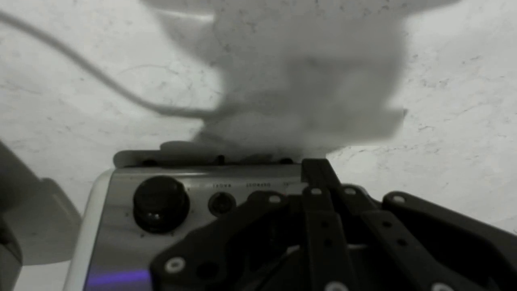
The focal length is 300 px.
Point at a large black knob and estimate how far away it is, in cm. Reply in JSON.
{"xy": [160, 198], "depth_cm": 15.8}
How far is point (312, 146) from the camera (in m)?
0.214
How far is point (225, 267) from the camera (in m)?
0.088
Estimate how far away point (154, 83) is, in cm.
15.4
